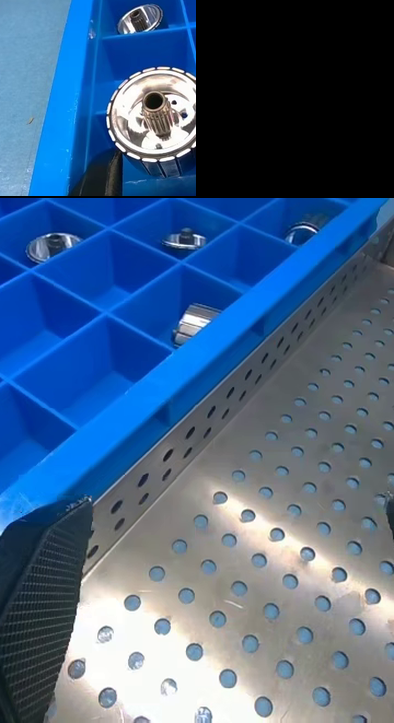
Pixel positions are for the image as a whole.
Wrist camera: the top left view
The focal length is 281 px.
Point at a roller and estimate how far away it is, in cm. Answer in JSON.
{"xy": [159, 120], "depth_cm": 9.7}
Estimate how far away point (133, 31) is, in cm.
18.4
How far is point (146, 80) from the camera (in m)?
0.111
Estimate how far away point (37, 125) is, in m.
0.172
